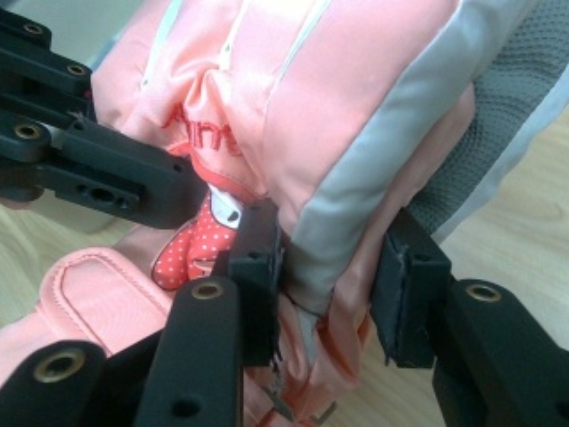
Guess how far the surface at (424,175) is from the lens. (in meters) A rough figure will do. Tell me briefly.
The distance from the camera to the surface at (424,175) is 0.09 m.
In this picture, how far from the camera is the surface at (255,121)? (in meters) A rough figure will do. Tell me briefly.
The depth of the surface at (255,121) is 0.08 m.
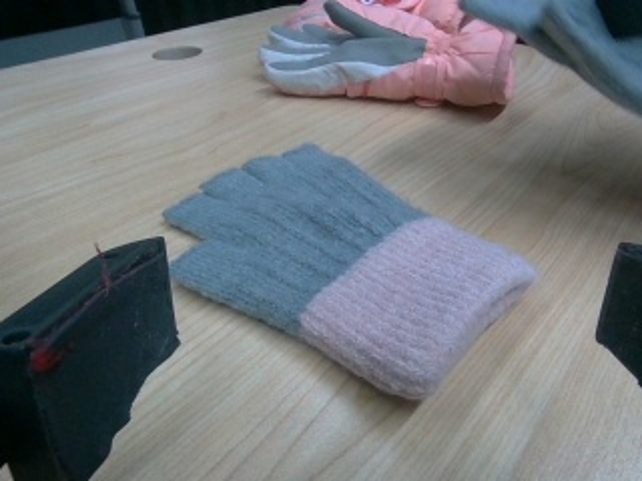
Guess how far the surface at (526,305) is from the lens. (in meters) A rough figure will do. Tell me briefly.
The distance from the camera to the surface at (526,305) is 0.17 m.
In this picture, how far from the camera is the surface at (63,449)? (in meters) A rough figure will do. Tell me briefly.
The depth of the surface at (63,449) is 0.06 m.
